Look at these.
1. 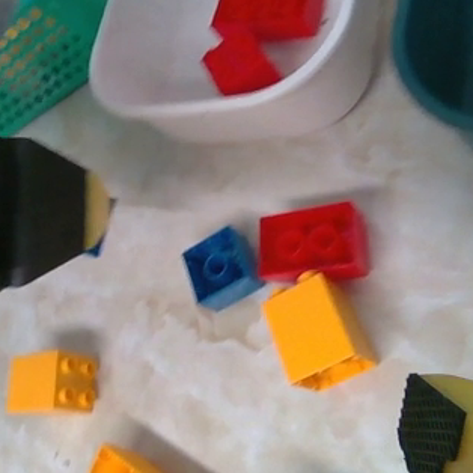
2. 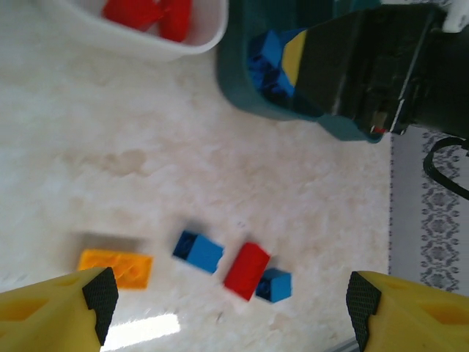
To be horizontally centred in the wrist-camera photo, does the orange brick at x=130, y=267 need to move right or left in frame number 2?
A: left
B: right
B

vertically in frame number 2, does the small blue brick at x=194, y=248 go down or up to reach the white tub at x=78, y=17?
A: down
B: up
B

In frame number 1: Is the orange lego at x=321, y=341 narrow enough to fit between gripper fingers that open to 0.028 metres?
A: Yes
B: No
B

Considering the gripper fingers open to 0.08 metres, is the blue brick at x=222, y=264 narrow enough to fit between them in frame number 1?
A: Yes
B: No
A

